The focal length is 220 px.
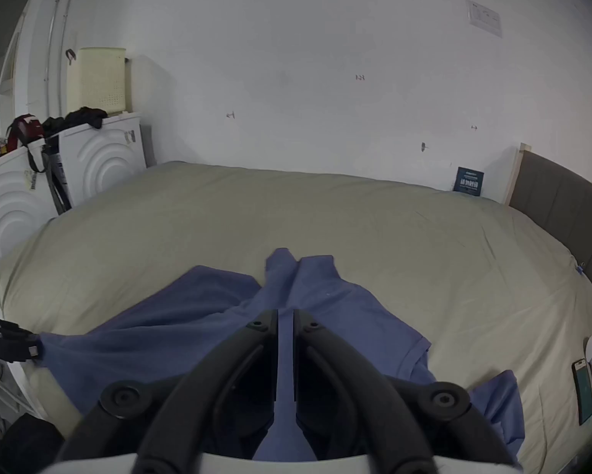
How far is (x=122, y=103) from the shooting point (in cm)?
92.4

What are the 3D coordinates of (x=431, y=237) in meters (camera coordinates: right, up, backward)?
(0.365, -0.009, -0.513)

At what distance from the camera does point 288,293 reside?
346 mm

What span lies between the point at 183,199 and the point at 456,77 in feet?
4.244

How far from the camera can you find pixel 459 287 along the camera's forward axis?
0.361 meters

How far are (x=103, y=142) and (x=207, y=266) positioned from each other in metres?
1.038

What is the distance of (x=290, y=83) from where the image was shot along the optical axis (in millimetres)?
843

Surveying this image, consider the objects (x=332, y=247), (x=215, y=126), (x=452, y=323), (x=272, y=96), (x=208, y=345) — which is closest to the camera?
(x=208, y=345)

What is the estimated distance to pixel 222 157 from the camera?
3.643 ft

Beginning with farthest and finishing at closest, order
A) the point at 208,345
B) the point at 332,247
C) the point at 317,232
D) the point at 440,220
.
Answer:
the point at 440,220 → the point at 317,232 → the point at 332,247 → the point at 208,345

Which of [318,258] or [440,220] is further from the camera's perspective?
[440,220]

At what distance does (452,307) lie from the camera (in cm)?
32.4

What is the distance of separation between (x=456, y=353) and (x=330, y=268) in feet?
0.889

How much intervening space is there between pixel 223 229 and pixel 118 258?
0.272 m

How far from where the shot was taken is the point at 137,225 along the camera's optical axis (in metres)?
0.510

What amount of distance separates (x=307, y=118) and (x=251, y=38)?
517 mm

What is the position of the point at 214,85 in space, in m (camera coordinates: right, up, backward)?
(-0.429, 0.790, -0.901)

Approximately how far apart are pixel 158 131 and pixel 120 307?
4.175ft

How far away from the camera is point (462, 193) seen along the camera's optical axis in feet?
2.854

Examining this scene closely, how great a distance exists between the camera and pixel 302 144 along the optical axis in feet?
3.249

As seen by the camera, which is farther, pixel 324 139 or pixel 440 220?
pixel 324 139

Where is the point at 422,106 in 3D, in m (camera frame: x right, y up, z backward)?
(0.591, 0.584, -0.771)
